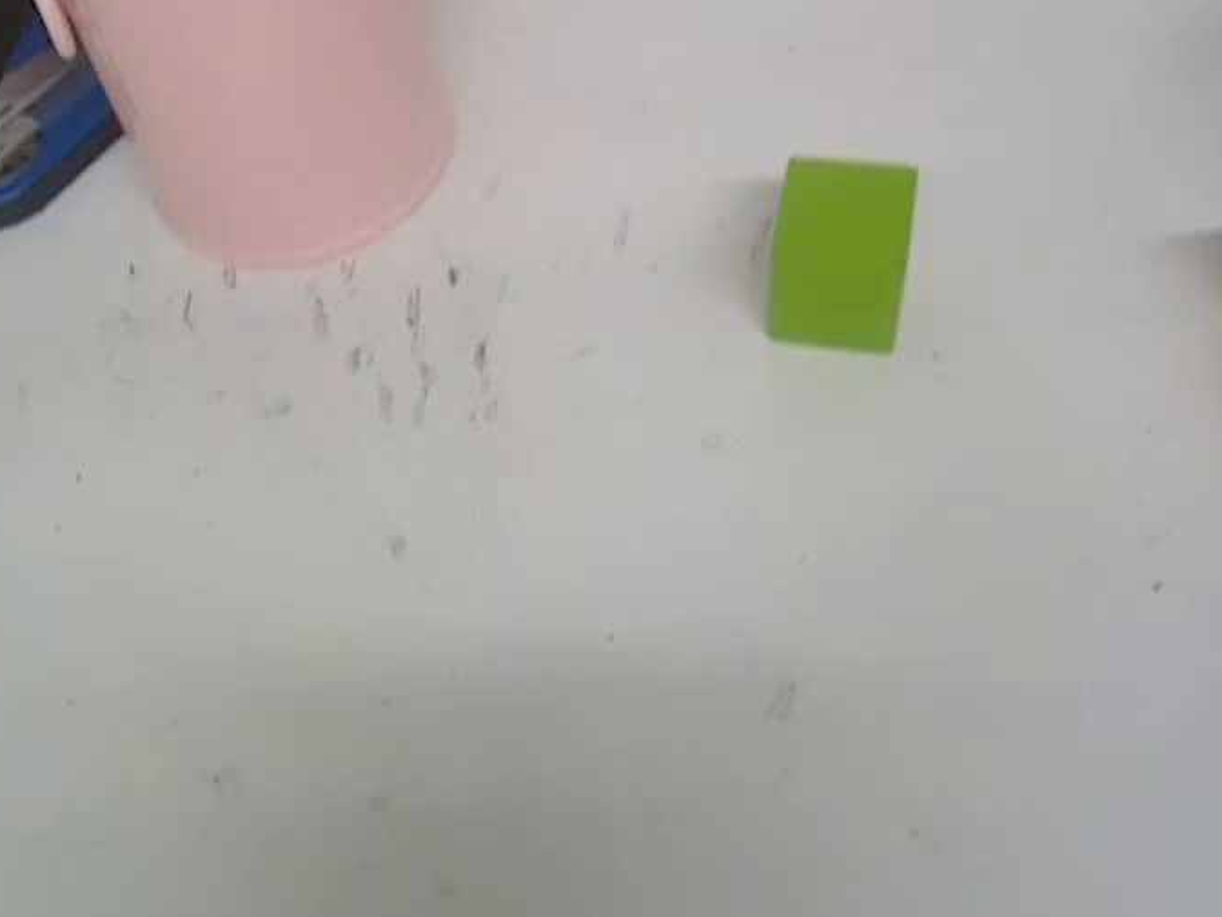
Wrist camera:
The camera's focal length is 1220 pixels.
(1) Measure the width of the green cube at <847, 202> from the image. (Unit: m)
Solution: 0.029
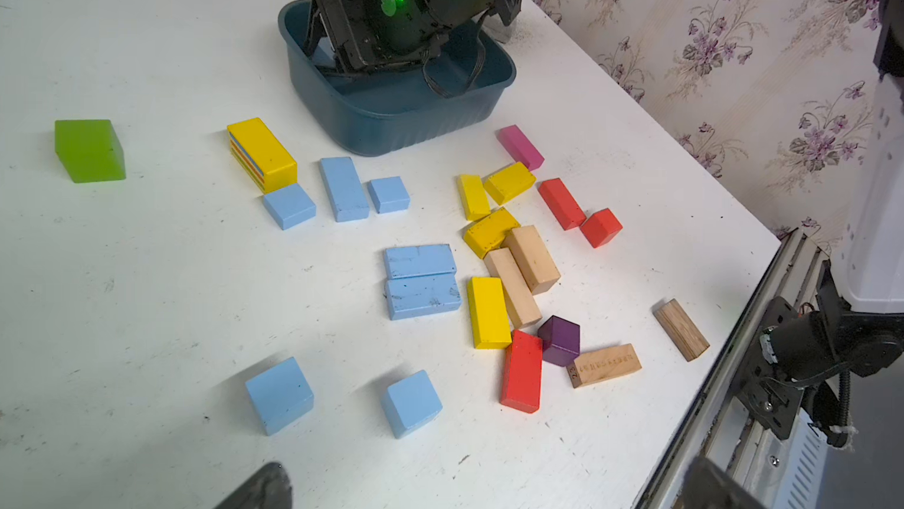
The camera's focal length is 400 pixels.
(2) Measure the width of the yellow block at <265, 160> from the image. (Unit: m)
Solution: 0.034
